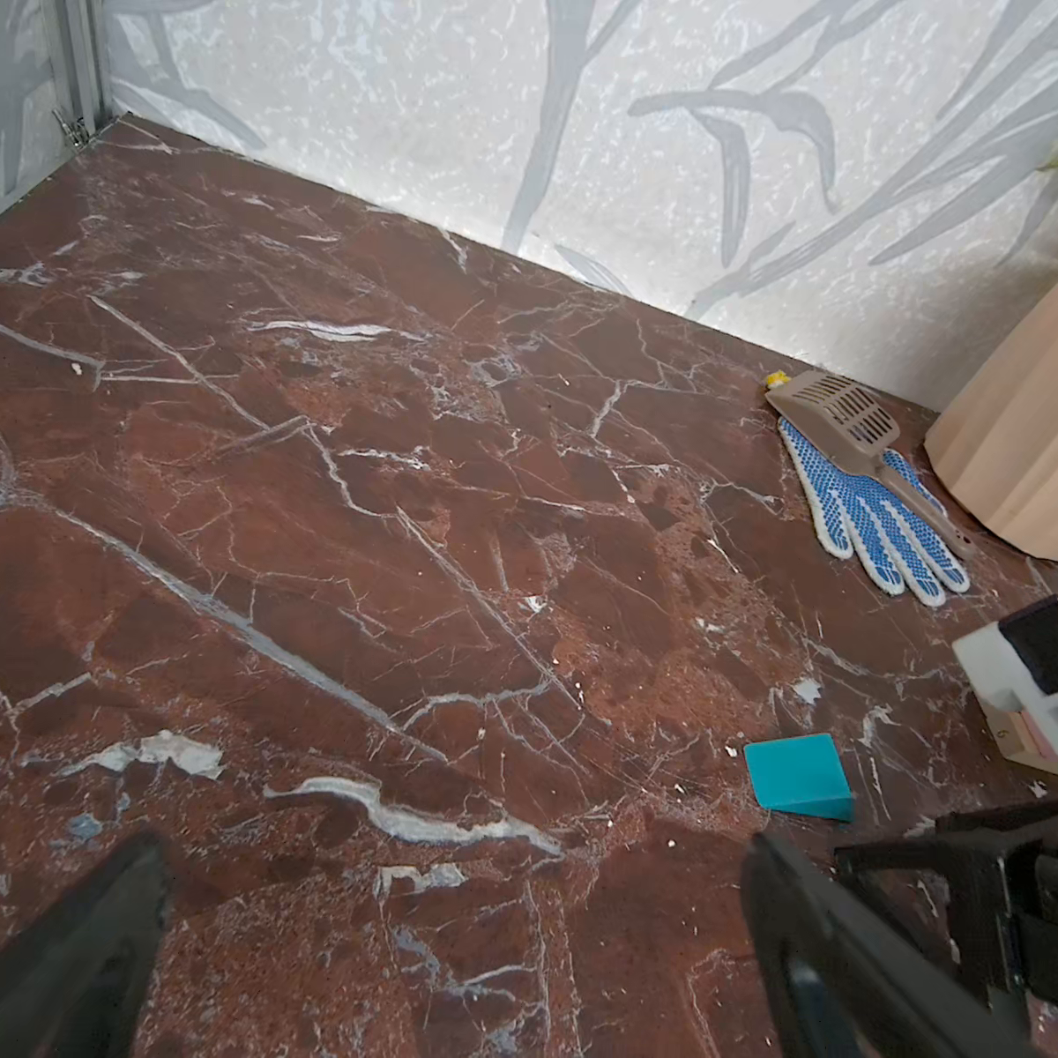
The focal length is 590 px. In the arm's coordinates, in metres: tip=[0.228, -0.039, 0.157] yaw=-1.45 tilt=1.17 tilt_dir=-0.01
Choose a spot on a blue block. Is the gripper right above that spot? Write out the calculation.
Blue block: pixel (801, 784)
Going straight down, the gripper lands at: (318, 970)
Error right in the picture ≈ 0.235 m
Error up in the picture ≈ 0.075 m
Picture right, in the arm's axes = (cos(yaw), sin(yaw)) = (cos(-1.45), sin(-1.45)) = (0.121, -0.993)
Picture up, in the arm's axes = (-sin(yaw), cos(yaw)) = (0.993, 0.121)
Move = error right * picture right + error up * picture up = 0.235 * (0.121, -0.993) + 0.075 * (0.993, 0.121) = (0.103, -0.224) m
Target = tip + move = (0.228, -0.039) + (0.103, -0.224) = (0.331, -0.263) m
Distance to move = sqrt(0.103^2 + (-0.224)^2) = 0.247 m
Lined up (within 0.02 m)? 0.247 >= 0.02, so no
